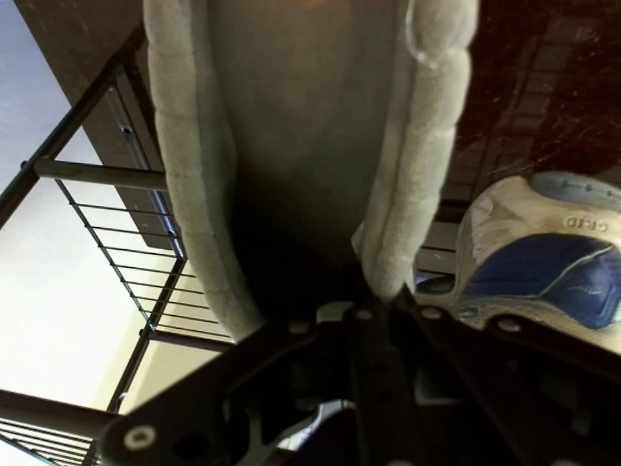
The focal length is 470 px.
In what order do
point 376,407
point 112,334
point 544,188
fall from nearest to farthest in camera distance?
point 376,407
point 544,188
point 112,334

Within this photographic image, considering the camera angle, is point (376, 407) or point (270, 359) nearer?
point (376, 407)

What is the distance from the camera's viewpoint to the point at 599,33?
350 mm

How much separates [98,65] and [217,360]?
0.445 meters

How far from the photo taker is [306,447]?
8.5 centimetres

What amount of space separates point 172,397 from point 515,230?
0.703 ft

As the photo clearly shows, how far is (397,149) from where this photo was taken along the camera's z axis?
4.68 inches

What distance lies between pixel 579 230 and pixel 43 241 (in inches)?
34.19

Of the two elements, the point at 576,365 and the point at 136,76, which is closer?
the point at 576,365

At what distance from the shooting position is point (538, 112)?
16.14 inches

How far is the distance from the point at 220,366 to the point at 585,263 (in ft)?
0.652

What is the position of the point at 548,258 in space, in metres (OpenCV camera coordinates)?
(0.117, 0.013, 0.241)

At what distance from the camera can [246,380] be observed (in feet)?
0.323

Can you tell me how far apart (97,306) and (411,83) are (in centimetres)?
108.4

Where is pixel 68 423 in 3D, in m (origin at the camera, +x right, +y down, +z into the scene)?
(-0.124, 0.098, 0.238)

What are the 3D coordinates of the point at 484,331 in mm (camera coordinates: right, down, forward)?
(44, 25, 124)

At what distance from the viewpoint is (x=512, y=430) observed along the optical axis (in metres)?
0.080

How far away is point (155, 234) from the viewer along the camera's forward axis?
0.653 metres

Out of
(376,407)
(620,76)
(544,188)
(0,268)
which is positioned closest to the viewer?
(376,407)

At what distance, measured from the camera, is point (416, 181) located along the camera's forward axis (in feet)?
0.395

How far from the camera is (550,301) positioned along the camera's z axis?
0.752 ft

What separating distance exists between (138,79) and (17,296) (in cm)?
55.0
